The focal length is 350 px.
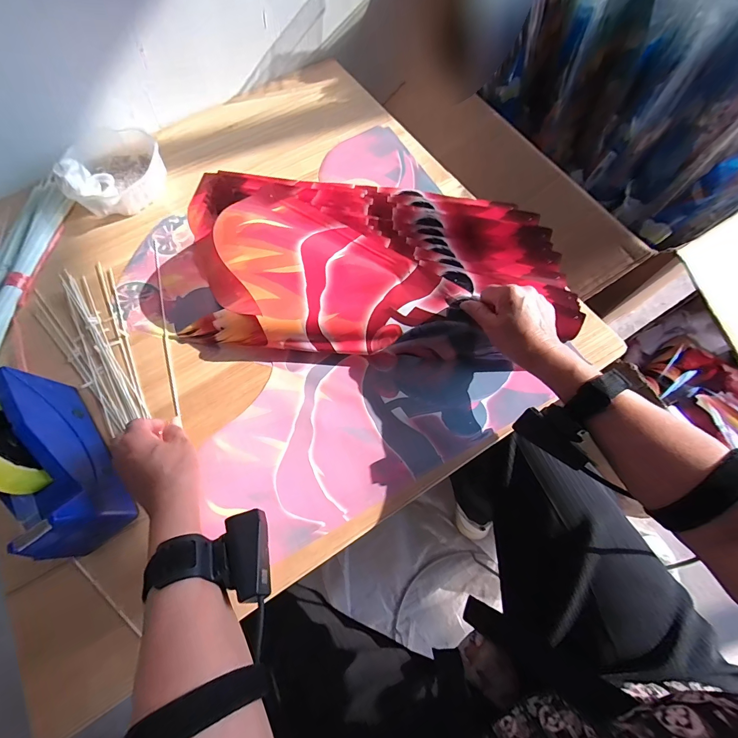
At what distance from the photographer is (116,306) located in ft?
1.66

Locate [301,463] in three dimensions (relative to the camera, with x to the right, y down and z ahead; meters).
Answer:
(-0.080, 0.114, 0.418)

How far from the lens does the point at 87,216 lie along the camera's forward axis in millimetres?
573

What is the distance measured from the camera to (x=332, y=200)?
535 mm

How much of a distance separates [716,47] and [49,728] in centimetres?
118.8

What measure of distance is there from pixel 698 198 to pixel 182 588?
2.929 ft

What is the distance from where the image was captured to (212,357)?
18.73 inches

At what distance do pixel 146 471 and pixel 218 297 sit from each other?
0.27 metres

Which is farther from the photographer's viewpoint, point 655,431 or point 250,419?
point 250,419

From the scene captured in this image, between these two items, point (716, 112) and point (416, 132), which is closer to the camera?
point (716, 112)

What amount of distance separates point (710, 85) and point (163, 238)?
2.916ft

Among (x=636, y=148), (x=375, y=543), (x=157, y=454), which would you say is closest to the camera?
(x=157, y=454)

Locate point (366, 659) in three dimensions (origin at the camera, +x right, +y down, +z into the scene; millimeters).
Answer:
(-3, 335, 402)

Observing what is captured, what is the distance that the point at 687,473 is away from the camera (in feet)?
0.89

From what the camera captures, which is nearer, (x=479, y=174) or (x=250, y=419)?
(x=250, y=419)

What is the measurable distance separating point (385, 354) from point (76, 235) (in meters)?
0.54

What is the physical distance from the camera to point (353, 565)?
0.82 m

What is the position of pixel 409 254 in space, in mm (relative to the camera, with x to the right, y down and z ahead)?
(57, -162, 495)

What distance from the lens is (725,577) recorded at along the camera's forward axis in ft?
0.83

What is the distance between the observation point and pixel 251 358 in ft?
1.55

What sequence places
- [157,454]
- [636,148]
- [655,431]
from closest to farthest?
[655,431], [157,454], [636,148]

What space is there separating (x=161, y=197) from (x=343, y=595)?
0.88 meters

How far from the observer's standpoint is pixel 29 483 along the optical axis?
335 mm
